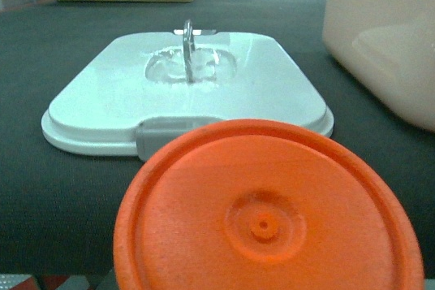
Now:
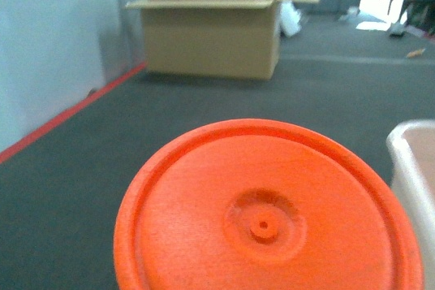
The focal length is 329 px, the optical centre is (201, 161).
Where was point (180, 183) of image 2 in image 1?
moved
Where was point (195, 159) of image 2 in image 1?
moved
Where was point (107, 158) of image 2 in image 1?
[6, 41]
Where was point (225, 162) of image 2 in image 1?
moved
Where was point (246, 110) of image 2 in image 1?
[168, 14]
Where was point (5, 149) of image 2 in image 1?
out of view
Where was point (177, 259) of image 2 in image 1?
moved
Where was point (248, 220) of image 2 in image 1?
moved
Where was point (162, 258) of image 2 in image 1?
moved
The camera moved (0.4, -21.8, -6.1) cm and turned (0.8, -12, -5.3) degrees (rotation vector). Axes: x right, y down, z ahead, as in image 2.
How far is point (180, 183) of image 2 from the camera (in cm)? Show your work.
Match in image 1: it moved, so can't triangulate
Depth by eye: about 6.5 cm
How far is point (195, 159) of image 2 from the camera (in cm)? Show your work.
Match in image 1: it moved, so can't triangulate
Depth by eye: about 6.7 cm
